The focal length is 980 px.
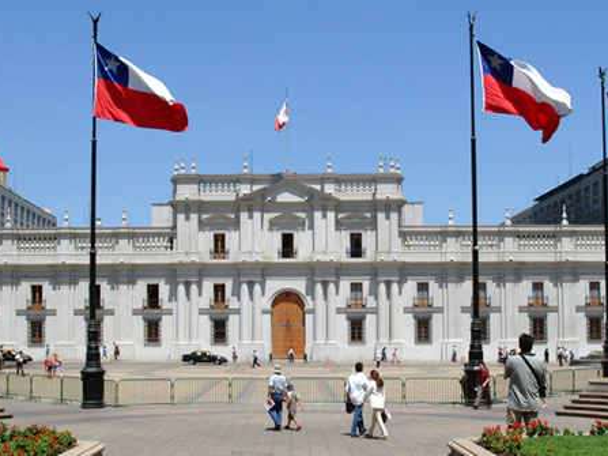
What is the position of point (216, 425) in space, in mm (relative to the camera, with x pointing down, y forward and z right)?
(4513, 22365, -1992)

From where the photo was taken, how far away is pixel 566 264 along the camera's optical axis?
66.0 m

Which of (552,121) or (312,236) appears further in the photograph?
(312,236)

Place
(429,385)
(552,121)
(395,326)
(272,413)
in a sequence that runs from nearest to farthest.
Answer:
(272,413), (552,121), (429,385), (395,326)

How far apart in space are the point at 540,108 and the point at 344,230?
42326 millimetres

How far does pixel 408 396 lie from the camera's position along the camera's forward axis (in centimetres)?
3019

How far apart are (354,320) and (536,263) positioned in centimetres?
1287

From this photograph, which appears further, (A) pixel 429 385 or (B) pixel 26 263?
(B) pixel 26 263

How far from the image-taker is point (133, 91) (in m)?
24.6

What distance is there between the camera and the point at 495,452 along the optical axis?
13.0 meters

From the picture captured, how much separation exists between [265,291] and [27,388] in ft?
118

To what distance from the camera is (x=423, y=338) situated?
216 ft

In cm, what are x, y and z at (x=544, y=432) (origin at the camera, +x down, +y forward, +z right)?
(307, 1471, 362)

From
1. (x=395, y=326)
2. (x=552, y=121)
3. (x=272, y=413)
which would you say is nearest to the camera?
(x=272, y=413)

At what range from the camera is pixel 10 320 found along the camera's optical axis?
66.2m

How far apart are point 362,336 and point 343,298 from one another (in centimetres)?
287

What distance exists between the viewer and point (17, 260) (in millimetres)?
66093

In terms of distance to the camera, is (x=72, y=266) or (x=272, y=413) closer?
(x=272, y=413)

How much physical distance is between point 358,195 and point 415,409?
3987cm

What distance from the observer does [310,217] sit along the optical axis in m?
66.8

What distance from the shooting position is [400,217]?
67283 mm

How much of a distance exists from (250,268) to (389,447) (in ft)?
160

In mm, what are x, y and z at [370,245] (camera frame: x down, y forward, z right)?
(1207, 66711, 4543)
